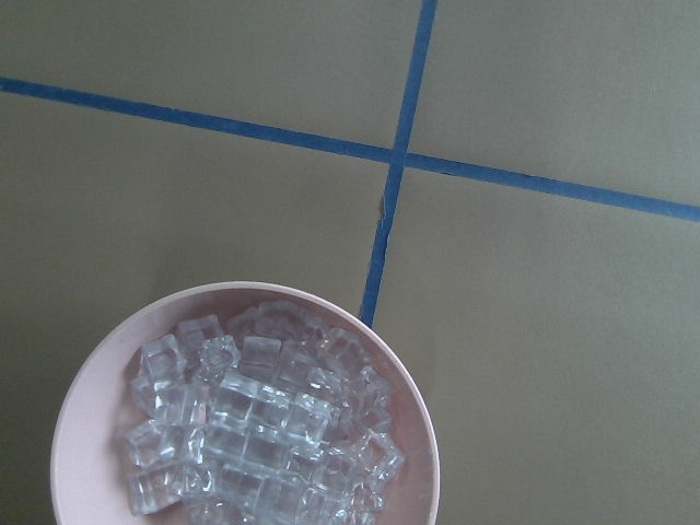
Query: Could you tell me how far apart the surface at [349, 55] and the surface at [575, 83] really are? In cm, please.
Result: The surface at [349, 55] and the surface at [575, 83] are 15.9 centimeters apart.
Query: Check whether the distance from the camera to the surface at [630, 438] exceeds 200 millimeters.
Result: Yes
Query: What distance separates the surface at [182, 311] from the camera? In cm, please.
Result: The camera is separated from the surface at [182, 311] by 28.7 centimeters.
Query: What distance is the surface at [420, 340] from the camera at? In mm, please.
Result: The distance between the lens and the surface at [420, 340] is 355 millimeters.
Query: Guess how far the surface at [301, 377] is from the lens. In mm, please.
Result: The distance from the camera to the surface at [301, 377] is 304 millimeters.
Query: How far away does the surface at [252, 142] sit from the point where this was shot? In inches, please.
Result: The z-distance from the camera to the surface at [252, 142] is 14.0 inches.
